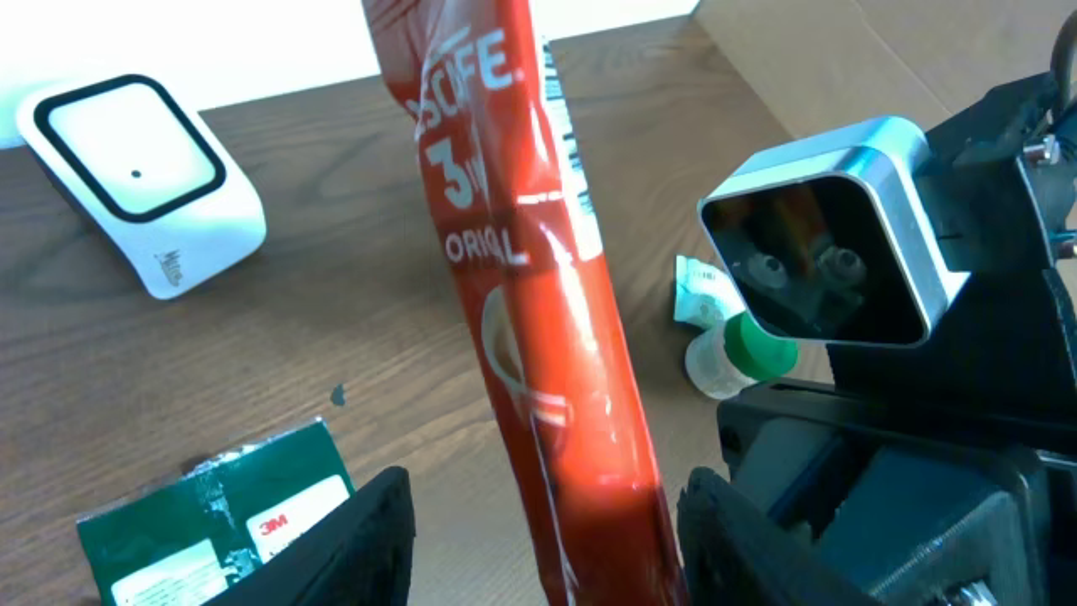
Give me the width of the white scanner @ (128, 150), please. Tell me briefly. 9.0 cm
